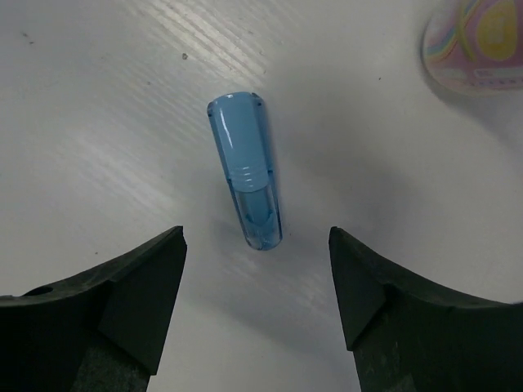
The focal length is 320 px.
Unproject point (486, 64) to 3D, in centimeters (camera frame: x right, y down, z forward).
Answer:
(7.9, -4.7, 11.4)

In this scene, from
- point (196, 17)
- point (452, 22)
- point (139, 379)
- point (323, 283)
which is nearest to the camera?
point (139, 379)

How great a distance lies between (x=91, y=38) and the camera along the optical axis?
15.6cm

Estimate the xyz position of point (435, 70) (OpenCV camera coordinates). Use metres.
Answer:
(0.076, -0.057, 0.146)

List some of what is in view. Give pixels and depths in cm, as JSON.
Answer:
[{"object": "pink-patterned cylinder", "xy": [478, 40], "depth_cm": 11.3}, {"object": "blue marker", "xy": [247, 162], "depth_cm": 16.0}, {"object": "table", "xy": [98, 98], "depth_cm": 16.4}]

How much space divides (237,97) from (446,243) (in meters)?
0.145

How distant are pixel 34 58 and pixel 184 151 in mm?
86

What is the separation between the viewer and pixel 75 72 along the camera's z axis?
0.527 ft

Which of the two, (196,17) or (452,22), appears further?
(196,17)

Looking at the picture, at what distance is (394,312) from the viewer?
7.3 cm

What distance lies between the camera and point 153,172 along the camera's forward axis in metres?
0.175

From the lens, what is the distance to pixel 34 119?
167 millimetres

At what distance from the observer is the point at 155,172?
0.175 m

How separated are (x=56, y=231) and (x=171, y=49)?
4.87 inches

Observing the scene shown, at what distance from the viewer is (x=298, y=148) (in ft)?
0.563

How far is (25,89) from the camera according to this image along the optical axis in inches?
6.42

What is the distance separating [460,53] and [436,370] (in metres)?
0.118

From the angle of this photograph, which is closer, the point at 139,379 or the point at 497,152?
the point at 139,379
